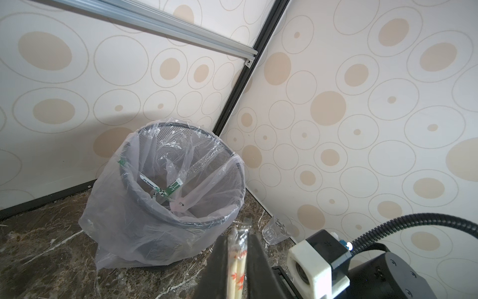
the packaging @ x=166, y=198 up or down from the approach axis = down
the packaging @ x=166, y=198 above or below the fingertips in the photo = above
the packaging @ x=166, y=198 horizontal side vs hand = left
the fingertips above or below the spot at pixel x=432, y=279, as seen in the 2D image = above
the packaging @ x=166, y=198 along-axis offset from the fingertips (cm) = 21.2
